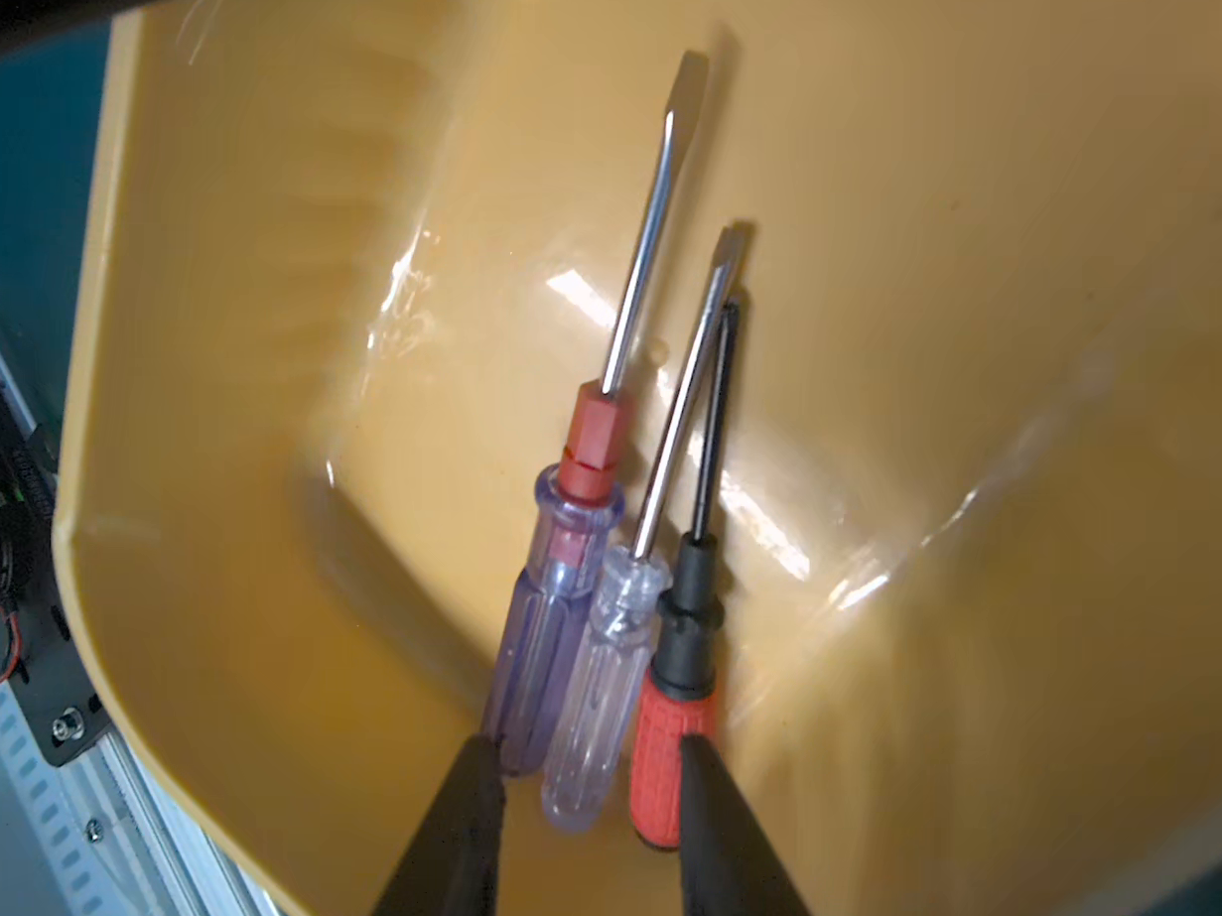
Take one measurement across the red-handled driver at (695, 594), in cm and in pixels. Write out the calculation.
Physical span ≈ 12.3 cm
Endpoints: (659, 848), (738, 302)
Span in the image = sqrt((738 - 659)^2 + (848 - 302)^2) = 552 px
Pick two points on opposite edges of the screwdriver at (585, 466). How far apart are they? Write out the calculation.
Physical span ≈ 15.6 cm
Endpoints: (516, 775), (672, 84)
Span in the image = sqrt((672 - 516)^2 + (775 - 84)^2) = 708 px
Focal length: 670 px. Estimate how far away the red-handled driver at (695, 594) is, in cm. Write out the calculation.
Depth = focal length * physical span / span in the image = 670 * 12.3 / 552 = 14.9 cm
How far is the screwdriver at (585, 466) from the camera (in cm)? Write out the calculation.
Depth = focal length * physical span / span in the image = 670 * 15.6 / 708 = 14.8 cm
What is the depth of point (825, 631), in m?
0.149
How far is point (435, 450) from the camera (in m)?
0.177
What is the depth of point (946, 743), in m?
0.115
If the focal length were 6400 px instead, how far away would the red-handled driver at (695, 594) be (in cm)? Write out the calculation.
Depth = focal length * physical span / span in the image = 6400 * 12.3 / 552 = 142.6 cm
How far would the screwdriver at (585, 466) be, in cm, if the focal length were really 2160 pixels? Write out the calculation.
Depth = focal length * physical span / span in the image = 2160 * 15.6 / 708 = 47.6 cm
